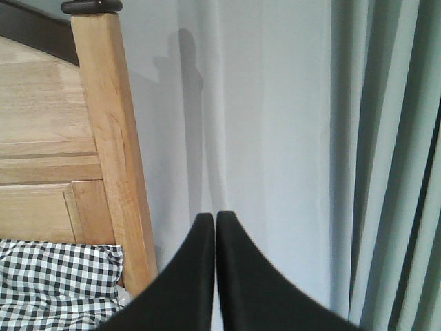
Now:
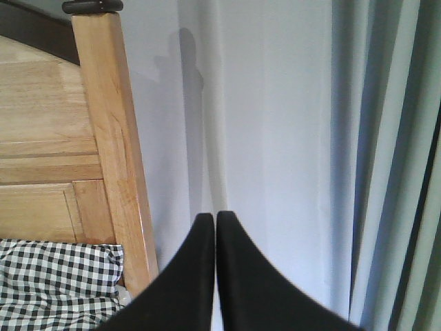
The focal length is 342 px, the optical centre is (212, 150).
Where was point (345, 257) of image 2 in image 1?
[345, 256]
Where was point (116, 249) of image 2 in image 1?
[115, 249]
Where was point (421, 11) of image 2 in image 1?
[420, 10]
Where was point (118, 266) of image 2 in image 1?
[118, 266]
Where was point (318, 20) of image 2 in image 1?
[317, 19]
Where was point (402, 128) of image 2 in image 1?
[401, 127]
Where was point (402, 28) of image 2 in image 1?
[401, 27]
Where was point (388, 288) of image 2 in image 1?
[388, 287]
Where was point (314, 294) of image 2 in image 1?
[314, 293]
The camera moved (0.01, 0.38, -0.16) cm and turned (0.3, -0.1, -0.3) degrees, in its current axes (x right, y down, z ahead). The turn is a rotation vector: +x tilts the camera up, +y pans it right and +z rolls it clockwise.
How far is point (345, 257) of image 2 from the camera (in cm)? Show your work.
Match in image 1: (345, 256)
Lens distortion: small
With the camera's turn undone = (345, 256) rotated by (-0.3, 0.1, 0.3) degrees = (345, 259)
Parallax in y = 259 - 257 = 2 px, too small to triangulate
Estimated depth ≈ 88.7 cm
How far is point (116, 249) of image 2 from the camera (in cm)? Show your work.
Match in image 1: (115, 249)
Lens distortion: small
With the camera's turn undone = (115, 249) rotated by (-0.3, 0.1, 0.3) degrees = (115, 250)
Parallax in x = 115 - 116 = -1 px, too small to triangulate
Estimated depth ≈ 68.8 cm
